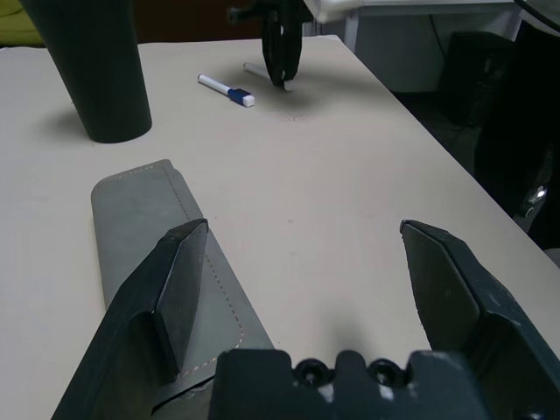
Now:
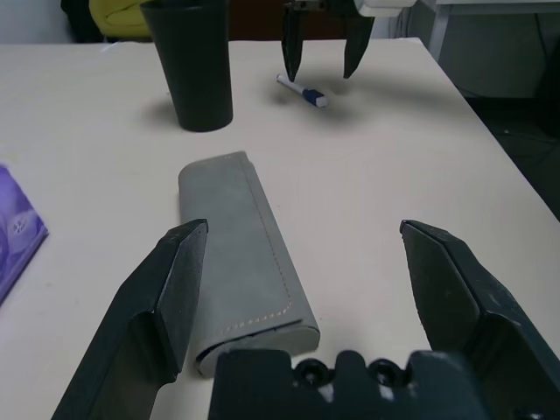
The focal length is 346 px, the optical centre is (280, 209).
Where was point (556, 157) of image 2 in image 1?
[462, 142]
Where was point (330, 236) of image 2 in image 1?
[276, 245]
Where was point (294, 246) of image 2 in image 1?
[238, 261]
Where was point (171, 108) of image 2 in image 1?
[77, 117]
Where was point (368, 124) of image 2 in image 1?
[300, 121]
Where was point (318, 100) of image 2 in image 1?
[245, 99]
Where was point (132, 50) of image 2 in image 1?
[24, 55]
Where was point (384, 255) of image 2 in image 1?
[337, 258]
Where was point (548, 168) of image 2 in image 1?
[457, 152]
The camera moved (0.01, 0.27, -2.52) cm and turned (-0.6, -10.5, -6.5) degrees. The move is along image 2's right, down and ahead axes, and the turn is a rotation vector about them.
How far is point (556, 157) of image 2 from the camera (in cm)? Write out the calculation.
Match in image 1: (462, 142)
Lens distortion: small
Without the rotation = (462, 142) rotated by (0.6, 10.5, 6.5) degrees = (561, 157)
Disparity in x = 561 - 556 = 5 px, too small to triangulate
Depth ≈ 174.1 cm
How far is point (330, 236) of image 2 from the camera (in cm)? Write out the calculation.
Match in image 1: (276, 245)
Lens distortion: small
Without the rotation = (276, 245) rotated by (0.6, 10.5, 6.5) degrees = (336, 245)
Disparity in y = 245 - 236 = 9 px, too small to triangulate
Depth ≈ 23.2 cm
